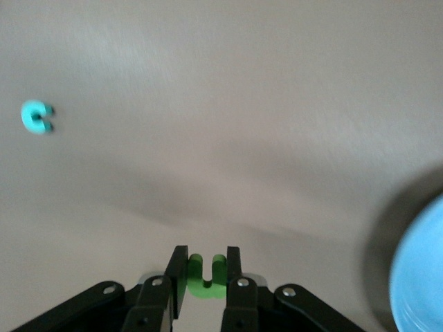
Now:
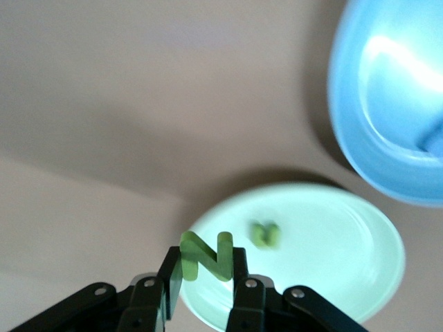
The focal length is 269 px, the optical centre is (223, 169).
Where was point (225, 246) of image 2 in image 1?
moved
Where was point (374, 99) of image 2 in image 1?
[412, 289]
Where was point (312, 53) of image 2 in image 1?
[357, 259]
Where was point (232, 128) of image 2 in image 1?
hidden
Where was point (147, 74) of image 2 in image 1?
hidden
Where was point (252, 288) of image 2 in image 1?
on the gripper
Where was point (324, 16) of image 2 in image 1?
[362, 237]
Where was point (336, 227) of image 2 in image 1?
out of view
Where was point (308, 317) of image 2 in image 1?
on the gripper
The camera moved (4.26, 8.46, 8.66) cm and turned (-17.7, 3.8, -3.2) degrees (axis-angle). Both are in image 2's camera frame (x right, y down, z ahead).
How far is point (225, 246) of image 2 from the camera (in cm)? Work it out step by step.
Same point in image 1: it moved, so can't triangulate
Depth by eye: about 14.9 cm
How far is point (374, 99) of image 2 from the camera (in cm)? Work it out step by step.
Same point in image 1: (412, 289)
Lens distortion: small
Without the rotation = (412, 289) rotated by (17.7, -3.8, 3.2) degrees = (368, 205)
Parallax in y = 205 - 99 = 106 px
Pixels from centre = 205 - 169 = 36 px
Depth = (focal length * move down - pixels from centre * move ahead) / parallax = (269 * 8.46 - 36 * 8.66) / 106 = (2275.74 - 311.76) / 106 = 1963.98 / 106 = 18.5 cm
